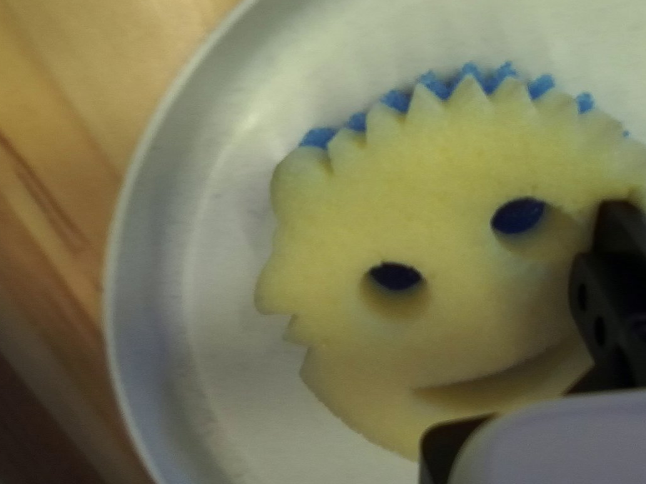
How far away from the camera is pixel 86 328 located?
0.225 metres

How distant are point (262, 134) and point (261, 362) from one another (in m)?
0.075

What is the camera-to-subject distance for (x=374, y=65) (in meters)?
0.182

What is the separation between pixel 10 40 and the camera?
19.3cm

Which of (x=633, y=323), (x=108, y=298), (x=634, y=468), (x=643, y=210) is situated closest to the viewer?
(x=634, y=468)

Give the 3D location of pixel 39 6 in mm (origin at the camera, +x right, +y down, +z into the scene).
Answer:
(-77, -64, 189)

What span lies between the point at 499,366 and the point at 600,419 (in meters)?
0.095

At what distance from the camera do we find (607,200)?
14.6 cm

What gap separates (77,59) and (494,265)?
0.128 meters

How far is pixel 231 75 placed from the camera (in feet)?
0.588

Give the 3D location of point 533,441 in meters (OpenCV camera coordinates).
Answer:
(0.024, 0.022, 0.073)

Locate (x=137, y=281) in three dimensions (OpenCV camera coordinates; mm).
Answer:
(-53, 11, 197)

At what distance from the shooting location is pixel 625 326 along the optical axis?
0.111m

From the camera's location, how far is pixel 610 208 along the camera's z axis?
0.469 feet

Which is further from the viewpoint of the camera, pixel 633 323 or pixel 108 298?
pixel 108 298

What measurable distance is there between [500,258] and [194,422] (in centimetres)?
12.4

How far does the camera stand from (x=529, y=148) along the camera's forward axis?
14.3cm

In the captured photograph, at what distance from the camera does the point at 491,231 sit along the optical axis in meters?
0.153

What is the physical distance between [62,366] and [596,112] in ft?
0.609

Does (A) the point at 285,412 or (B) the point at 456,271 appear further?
(A) the point at 285,412

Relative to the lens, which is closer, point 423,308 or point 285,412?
point 423,308

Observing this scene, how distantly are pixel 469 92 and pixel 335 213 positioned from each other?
0.133 ft

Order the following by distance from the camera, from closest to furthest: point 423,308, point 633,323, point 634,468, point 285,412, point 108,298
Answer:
1. point 634,468
2. point 633,323
3. point 423,308
4. point 108,298
5. point 285,412
